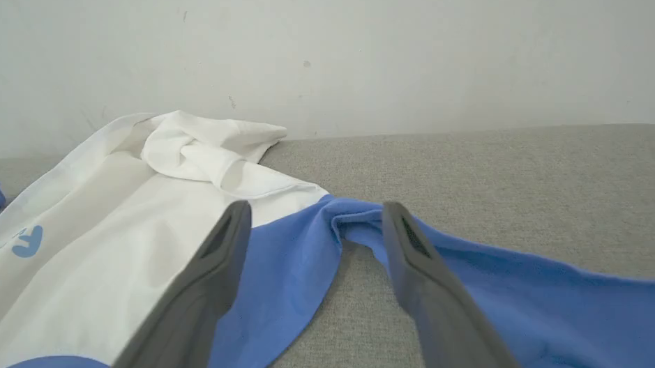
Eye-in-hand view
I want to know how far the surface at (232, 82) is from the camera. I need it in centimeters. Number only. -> 49.8
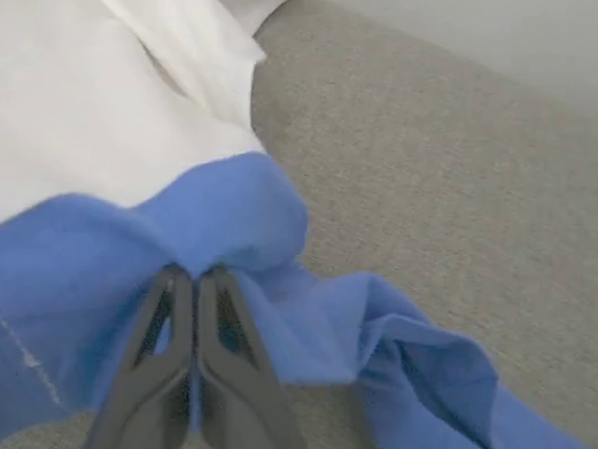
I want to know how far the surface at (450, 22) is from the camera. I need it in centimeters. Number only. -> 49.5
